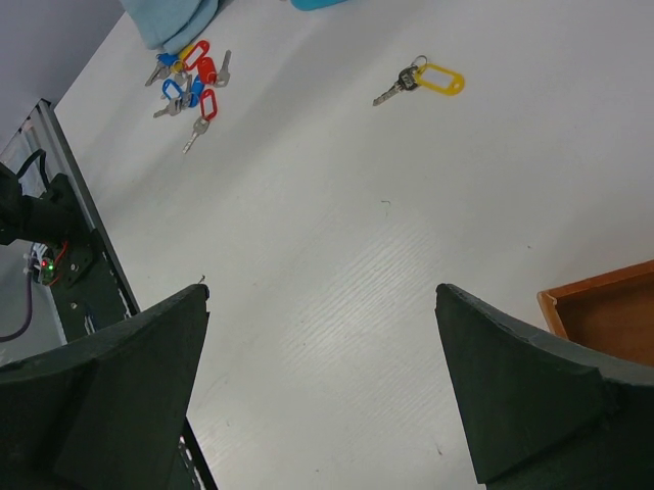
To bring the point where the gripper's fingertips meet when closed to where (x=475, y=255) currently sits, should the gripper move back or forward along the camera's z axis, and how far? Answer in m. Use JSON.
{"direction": "forward", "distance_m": 0.170}

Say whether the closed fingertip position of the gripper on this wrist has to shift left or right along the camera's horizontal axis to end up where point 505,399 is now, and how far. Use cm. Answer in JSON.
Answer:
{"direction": "right", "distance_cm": 4.4}

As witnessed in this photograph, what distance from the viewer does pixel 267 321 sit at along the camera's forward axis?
39.9cm

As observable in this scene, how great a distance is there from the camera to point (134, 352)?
9.1 cm

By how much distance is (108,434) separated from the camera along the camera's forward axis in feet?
0.26

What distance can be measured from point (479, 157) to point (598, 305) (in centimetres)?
14.4

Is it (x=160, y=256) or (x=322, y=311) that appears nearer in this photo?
(x=322, y=311)

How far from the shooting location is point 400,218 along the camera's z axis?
356 millimetres

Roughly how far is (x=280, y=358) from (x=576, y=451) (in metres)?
0.33

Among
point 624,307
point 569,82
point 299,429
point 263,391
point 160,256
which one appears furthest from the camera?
point 160,256

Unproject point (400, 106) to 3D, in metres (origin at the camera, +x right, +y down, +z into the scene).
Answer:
(0.070, -0.134, 0.380)

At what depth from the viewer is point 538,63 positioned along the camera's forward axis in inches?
12.92

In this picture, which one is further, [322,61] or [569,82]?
[322,61]

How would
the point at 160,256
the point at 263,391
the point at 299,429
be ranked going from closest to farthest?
1. the point at 299,429
2. the point at 263,391
3. the point at 160,256

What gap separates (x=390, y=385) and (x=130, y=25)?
0.68 metres

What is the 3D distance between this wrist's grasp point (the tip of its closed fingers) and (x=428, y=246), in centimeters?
20.9

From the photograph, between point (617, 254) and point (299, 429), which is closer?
point (617, 254)

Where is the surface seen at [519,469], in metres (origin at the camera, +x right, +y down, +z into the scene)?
(0.043, 0.049, 0.087)

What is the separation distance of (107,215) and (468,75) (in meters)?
0.50

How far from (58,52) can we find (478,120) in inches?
29.34

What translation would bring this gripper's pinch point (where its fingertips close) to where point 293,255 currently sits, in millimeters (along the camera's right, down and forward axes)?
(-31, -7, 251)

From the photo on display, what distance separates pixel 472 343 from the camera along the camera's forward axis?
113 mm

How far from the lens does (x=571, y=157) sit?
0.989 feet

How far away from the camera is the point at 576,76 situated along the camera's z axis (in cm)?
31.2

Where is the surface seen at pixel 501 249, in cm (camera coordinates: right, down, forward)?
(13.7, 0.3, 31.1)

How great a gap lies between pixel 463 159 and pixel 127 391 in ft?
1.04

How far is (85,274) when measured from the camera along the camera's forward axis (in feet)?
1.79
